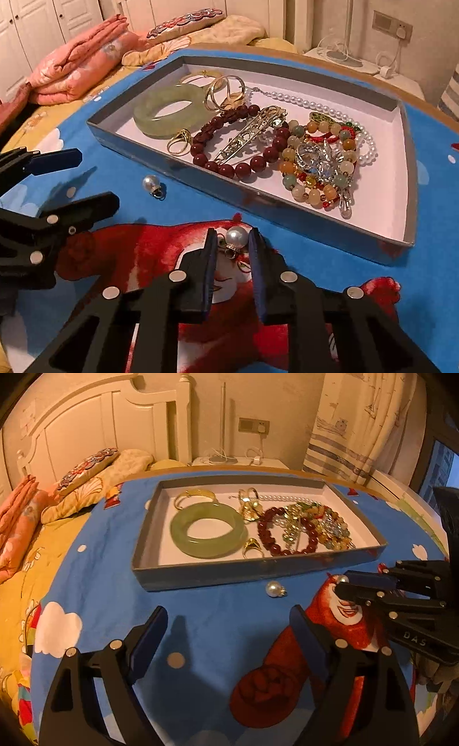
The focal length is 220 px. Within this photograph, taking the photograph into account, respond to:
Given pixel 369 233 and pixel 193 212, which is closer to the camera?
pixel 369 233

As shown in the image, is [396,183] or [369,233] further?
[396,183]

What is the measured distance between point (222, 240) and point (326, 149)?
0.098 metres

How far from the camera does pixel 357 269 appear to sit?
11.0 centimetres

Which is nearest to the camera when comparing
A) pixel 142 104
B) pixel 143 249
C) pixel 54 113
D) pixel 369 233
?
pixel 369 233

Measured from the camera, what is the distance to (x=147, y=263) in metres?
0.127

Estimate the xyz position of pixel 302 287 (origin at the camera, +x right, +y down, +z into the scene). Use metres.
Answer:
(0.027, 0.037, 0.069)

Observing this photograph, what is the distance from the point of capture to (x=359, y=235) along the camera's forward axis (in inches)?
3.82

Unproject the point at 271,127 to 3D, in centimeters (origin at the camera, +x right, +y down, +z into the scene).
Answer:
(3.4, -4.8, 17.0)

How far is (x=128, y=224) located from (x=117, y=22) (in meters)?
1.248

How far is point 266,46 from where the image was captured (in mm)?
753

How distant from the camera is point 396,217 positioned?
0.115 meters

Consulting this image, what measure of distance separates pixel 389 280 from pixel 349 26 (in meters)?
0.915

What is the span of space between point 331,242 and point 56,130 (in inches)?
14.25

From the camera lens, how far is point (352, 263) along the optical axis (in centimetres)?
11.3

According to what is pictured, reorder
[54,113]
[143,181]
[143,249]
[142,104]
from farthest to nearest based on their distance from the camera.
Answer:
[54,113] → [142,104] → [143,181] → [143,249]

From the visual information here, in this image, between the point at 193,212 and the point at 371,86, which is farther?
the point at 371,86

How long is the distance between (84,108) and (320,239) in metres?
0.349

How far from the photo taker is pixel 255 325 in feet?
0.325

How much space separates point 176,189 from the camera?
0.160m

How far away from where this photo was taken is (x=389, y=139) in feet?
0.554

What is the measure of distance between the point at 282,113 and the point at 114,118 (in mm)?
184

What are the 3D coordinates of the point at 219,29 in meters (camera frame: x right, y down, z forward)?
(-0.044, -0.648, 0.723)
